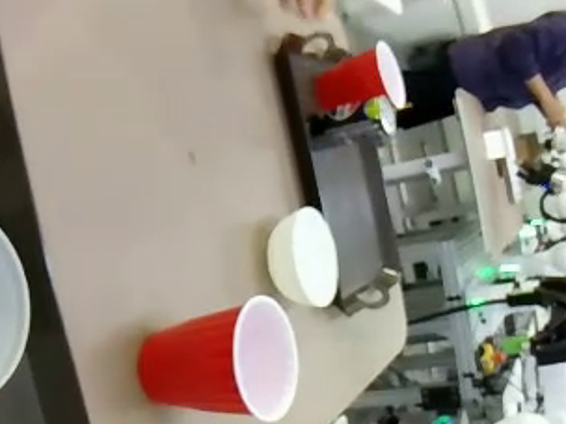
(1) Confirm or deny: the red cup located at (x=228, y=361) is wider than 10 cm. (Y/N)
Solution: N
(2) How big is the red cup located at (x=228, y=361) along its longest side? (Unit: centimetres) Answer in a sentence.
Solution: Measured along its longest side, the red cup located at (x=228, y=361) is about 13.2 cm.
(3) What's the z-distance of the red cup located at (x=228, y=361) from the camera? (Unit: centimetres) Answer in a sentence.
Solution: The camera is separated from the red cup located at (x=228, y=361) by 48.7 cm.
